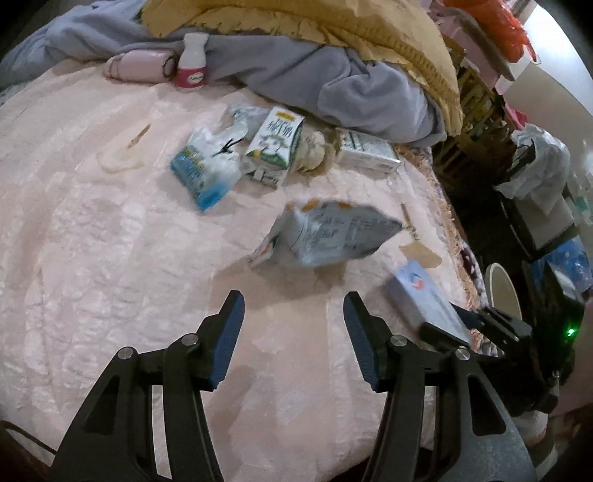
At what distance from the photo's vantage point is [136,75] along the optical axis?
0.813ft

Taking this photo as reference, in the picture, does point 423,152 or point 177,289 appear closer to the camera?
point 177,289

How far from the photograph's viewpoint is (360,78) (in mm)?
249

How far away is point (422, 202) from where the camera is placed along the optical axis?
1.046 feet

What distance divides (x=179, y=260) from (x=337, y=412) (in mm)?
175

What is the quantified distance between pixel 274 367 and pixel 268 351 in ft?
0.04

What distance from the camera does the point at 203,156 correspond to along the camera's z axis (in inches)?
7.75

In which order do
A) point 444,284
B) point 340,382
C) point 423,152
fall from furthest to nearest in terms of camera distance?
point 423,152, point 444,284, point 340,382

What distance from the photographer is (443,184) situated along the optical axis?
1.11 meters

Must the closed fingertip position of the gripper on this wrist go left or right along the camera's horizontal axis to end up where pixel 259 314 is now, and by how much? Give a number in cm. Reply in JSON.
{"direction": "left", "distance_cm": 2.6}

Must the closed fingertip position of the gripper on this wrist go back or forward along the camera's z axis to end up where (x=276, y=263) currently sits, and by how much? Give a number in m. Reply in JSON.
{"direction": "forward", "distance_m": 0.068}

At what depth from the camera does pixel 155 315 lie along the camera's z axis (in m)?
0.14

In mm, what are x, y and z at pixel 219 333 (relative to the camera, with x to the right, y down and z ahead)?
(-30, 36, 83)

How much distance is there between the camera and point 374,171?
1.044ft

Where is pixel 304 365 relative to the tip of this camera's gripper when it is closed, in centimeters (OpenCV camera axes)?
(0.9, 5.8, 2.5)

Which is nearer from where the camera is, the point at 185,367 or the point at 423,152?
the point at 185,367

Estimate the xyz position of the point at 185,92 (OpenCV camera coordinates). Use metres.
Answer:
(-0.175, -0.244, 0.282)

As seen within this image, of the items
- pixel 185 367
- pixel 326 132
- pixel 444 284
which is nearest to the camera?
pixel 185 367

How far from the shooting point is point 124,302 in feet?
0.43

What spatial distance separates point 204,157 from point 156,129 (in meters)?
0.12

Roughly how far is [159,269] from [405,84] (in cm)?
38.8

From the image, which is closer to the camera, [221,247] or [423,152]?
[221,247]

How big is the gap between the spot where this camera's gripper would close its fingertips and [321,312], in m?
0.07

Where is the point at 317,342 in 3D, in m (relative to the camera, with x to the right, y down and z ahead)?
(0.019, 0.080, 0.169)

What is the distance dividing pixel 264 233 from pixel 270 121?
0.14 metres

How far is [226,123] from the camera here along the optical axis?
26.5cm
